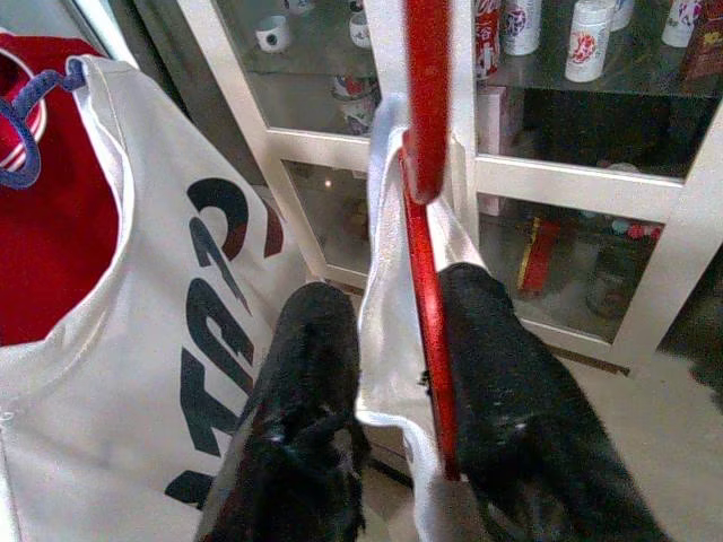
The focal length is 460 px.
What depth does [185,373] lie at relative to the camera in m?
0.27

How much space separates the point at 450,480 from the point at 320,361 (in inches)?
1.32

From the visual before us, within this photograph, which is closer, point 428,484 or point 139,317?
point 428,484

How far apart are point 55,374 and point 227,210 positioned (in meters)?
0.20

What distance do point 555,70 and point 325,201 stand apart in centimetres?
48.9

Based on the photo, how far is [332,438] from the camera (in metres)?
0.06

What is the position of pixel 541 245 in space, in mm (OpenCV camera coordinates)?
(317, -34, 808)

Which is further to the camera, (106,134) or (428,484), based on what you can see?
(106,134)

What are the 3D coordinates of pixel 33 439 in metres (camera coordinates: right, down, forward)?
(-0.127, 0.068, 0.176)

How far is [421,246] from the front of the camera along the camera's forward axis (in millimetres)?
92

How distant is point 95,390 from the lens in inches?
8.33

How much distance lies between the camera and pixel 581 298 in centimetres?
85.6

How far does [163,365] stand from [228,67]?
24.40 inches

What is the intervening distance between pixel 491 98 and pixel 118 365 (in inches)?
21.27

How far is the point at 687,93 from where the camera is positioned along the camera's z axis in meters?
0.50

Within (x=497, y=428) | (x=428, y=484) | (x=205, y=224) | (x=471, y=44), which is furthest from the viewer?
(x=471, y=44)

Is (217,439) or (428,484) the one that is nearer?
(428,484)

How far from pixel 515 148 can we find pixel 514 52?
0.12 m

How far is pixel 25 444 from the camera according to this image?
0.564 feet

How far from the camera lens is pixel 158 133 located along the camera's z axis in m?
0.30

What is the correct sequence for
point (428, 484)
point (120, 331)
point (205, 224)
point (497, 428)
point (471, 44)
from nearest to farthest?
point (497, 428), point (428, 484), point (120, 331), point (205, 224), point (471, 44)

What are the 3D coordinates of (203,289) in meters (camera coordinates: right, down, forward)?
(-0.107, 0.017, 0.308)

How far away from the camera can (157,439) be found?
0.789ft
